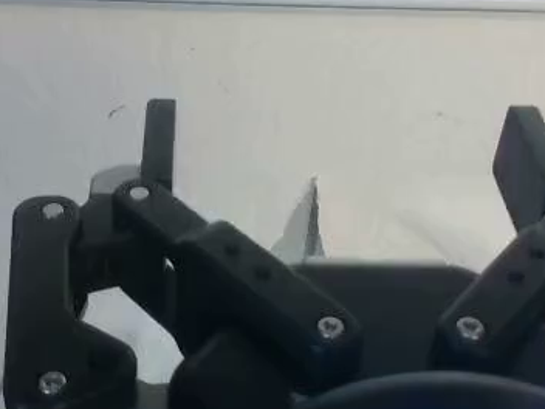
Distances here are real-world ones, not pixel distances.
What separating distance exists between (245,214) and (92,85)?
0.521 feet

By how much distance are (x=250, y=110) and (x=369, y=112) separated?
0.08 metres

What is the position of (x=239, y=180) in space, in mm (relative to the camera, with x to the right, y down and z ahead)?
(-25, -18, 695)

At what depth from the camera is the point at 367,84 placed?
2.088 feet

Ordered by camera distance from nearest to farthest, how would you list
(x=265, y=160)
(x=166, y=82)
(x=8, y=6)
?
(x=8, y=6) < (x=166, y=82) < (x=265, y=160)

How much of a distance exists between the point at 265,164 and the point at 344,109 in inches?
2.90

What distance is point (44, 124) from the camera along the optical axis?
654mm

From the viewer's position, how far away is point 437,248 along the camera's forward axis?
0.75m

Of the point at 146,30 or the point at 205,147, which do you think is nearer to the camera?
the point at 146,30

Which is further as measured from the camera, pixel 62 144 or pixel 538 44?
pixel 62 144

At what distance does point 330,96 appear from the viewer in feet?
2.11

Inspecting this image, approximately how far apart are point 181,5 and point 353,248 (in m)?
0.25

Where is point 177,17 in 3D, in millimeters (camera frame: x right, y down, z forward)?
(-60, -117, 598)

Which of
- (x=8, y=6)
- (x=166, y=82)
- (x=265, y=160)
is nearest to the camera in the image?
(x=8, y=6)

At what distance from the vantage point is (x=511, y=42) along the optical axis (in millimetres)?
616

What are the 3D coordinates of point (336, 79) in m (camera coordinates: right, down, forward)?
(0.042, -0.083, 0.634)

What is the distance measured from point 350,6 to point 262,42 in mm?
60

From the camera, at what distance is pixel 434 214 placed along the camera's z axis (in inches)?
28.41

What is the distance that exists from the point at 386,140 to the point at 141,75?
177mm

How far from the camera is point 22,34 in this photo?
603mm

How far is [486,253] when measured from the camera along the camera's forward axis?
0.75 metres

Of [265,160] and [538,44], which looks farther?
[265,160]

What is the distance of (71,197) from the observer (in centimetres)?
70.2
